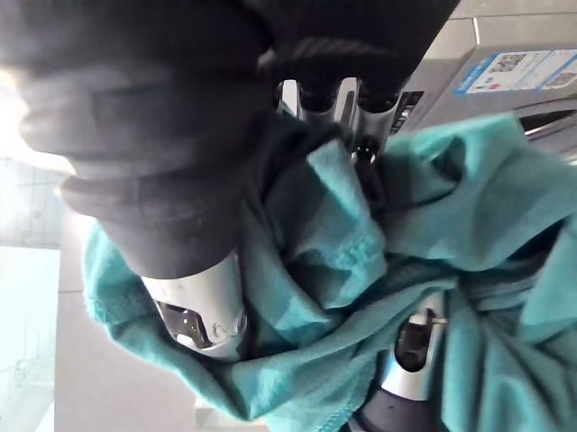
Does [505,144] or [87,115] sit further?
[505,144]

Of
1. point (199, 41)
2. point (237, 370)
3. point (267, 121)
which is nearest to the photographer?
point (199, 41)

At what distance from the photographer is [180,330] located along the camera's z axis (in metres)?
0.081

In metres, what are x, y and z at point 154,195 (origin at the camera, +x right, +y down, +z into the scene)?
(-0.028, -0.007, 0.061)

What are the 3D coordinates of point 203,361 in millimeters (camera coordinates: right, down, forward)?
(-25, 44, 88)

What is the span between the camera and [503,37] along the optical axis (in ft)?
0.798

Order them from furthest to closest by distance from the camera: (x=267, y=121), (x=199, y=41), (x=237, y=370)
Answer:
(x=237, y=370) → (x=267, y=121) → (x=199, y=41)

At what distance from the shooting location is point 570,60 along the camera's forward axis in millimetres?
253

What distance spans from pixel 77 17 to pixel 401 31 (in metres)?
0.063

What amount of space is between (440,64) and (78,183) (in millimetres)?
315

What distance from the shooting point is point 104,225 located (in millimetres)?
66

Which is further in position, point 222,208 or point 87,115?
point 222,208

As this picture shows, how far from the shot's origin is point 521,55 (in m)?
0.252

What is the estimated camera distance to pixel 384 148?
0.391 feet

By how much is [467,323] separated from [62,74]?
139 mm

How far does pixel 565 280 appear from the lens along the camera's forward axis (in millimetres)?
104

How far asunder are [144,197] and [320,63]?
67 mm

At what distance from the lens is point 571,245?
0.324 feet

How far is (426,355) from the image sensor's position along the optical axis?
106 mm

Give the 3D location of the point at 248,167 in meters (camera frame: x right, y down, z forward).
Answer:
(-0.008, -0.014, 0.064)

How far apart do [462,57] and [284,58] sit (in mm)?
283

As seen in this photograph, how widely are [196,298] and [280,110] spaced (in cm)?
6.6
